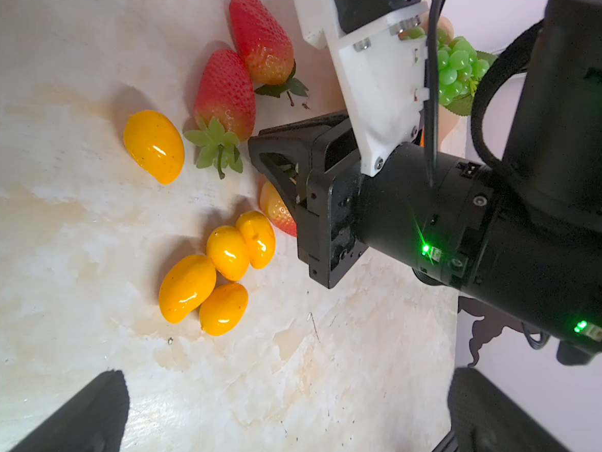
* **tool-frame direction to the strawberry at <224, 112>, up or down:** up
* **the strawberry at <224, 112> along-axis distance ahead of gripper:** 141 mm
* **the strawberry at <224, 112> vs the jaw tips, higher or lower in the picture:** higher
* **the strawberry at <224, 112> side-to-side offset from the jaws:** 35 mm to the left
